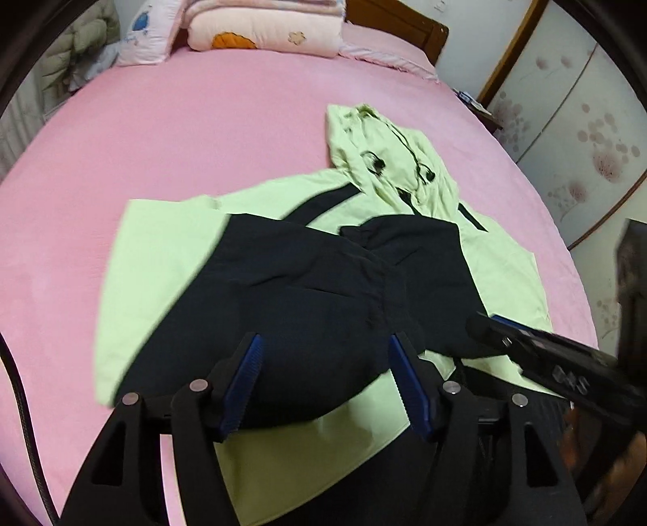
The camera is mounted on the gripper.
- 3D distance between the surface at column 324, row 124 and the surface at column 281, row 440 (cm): 50
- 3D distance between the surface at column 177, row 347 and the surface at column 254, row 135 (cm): 35
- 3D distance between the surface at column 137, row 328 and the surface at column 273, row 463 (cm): 16
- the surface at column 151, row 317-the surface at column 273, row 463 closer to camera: surface at column 273, row 463
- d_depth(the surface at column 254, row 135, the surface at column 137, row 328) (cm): 19
